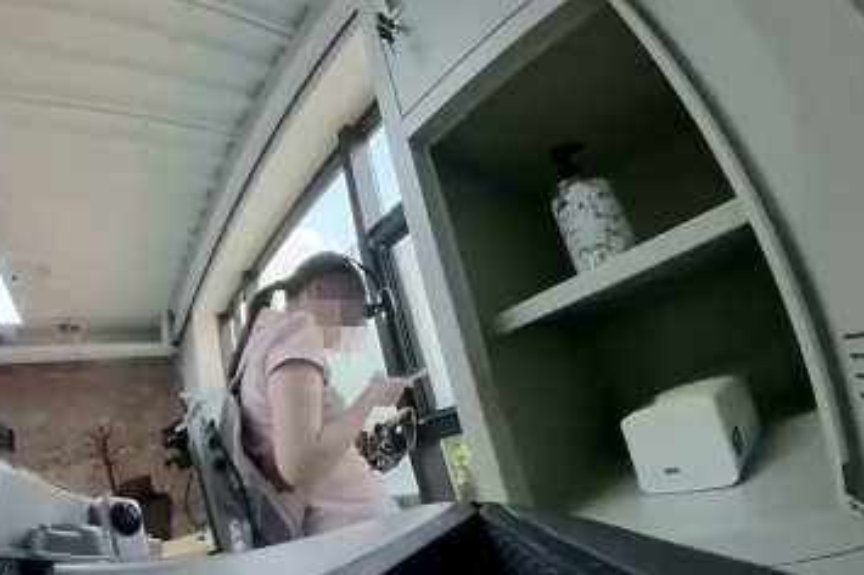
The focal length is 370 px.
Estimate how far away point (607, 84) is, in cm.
36.5
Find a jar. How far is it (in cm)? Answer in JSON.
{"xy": [592, 222], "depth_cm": 35.3}
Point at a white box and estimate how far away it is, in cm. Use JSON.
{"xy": [689, 434], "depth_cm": 27.1}
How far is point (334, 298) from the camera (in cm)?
79.7
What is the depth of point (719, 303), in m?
0.521
